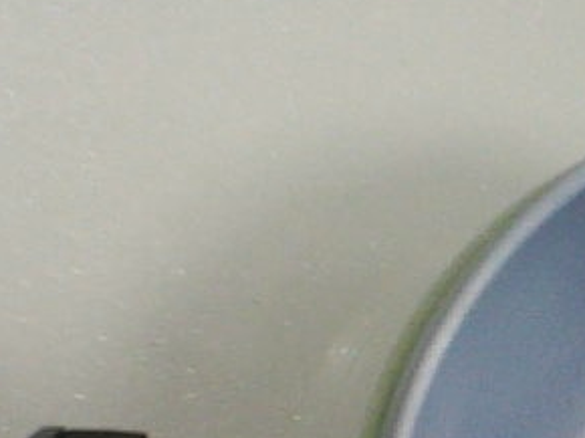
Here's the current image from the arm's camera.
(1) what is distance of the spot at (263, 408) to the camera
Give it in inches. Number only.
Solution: 7.8
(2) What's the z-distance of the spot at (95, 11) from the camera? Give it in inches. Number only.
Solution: 8.2
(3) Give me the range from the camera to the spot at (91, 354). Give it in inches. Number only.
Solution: 7.8
